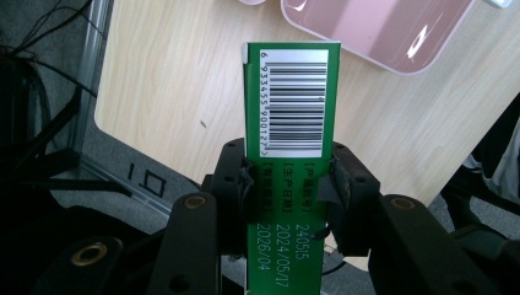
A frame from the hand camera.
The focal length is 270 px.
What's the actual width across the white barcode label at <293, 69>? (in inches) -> It's about 0.8 in across.
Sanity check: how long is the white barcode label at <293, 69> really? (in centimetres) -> It's about 3.5 cm long.
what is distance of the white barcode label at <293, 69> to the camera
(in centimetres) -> Roughly 8.3 cm.
